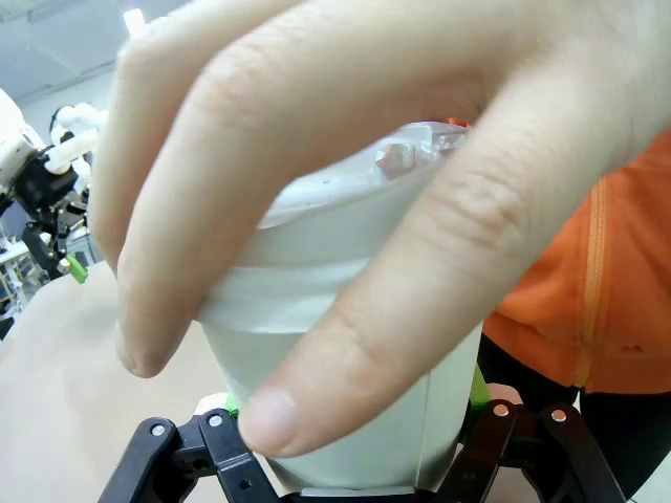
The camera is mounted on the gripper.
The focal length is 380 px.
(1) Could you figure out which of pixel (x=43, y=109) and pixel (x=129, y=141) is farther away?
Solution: pixel (x=43, y=109)
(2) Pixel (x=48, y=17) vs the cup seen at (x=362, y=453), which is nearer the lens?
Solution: cup seen at (x=362, y=453)
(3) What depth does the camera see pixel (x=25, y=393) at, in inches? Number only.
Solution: 13.6
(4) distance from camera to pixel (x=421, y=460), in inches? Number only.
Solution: 3.5
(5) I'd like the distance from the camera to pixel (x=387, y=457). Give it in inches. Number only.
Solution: 3.3
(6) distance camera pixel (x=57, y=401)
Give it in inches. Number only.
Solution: 12.9
